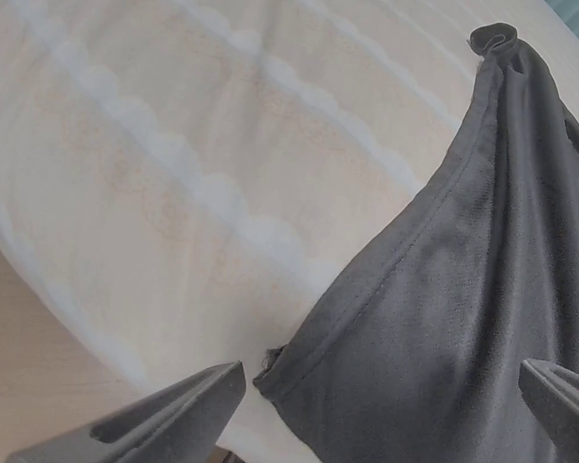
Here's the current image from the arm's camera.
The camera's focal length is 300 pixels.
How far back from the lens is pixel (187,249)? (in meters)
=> 0.118 m.
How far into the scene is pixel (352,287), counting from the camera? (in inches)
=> 4.8 in.
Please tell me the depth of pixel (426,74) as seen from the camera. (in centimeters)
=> 18.9 cm.
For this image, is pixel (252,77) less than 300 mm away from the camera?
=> Yes.
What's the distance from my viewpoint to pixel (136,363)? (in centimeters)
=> 10.9 cm.
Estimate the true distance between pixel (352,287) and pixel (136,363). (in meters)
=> 0.091 m.
